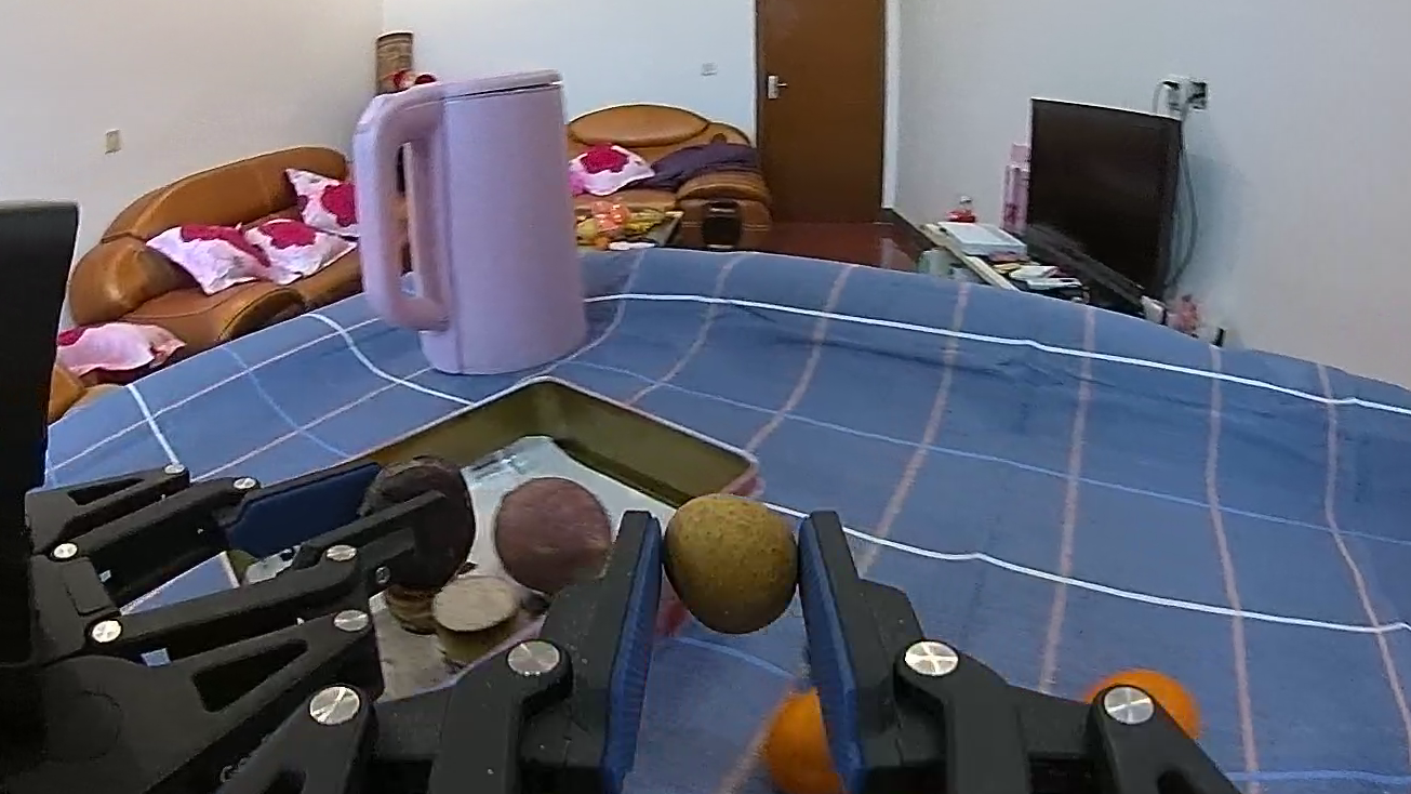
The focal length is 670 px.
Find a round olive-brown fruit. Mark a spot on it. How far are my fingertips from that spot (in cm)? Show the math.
Where the fingertips would meet: at (728, 541), depth ≈ 12.9 cm
Round olive-brown fruit: at (731, 557), depth ≈ 11.4 cm
Ahead = object depth − fingertip depth = 11.4 − 12.9 = -1.5 cm
Right of the fingertips ≈ 0.0 cm
Down from the fingertips ≈ -0.1 cm
Distance = √(ahead² + right² + down²) = √((-1.5)² + 0.0² + (-0.1)²) = 1.5 cm
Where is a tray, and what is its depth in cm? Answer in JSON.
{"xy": [654, 445], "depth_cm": 31.2}
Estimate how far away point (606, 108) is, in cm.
395.3
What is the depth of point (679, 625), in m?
0.242
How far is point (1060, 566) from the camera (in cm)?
26.4
